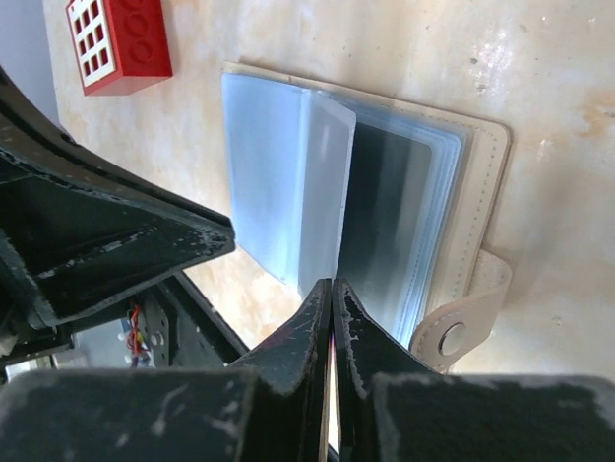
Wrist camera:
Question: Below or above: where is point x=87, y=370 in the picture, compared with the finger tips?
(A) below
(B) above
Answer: (A)

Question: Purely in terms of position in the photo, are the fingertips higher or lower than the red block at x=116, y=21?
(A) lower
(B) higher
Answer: (A)

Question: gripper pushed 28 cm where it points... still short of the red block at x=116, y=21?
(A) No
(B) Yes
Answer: (A)

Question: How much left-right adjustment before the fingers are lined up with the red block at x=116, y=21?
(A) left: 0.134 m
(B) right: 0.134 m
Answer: (A)

